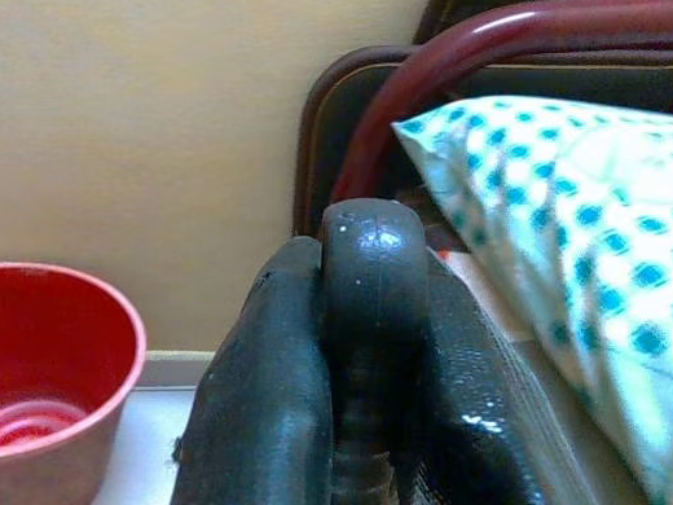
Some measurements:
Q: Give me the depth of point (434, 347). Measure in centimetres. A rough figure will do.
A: 7
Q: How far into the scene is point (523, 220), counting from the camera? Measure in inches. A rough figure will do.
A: 15
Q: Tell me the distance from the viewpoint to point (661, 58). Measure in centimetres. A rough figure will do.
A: 54
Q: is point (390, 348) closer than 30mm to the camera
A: No
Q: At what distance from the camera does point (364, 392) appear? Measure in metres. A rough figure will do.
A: 0.07
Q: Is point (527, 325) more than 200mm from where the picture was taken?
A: Yes
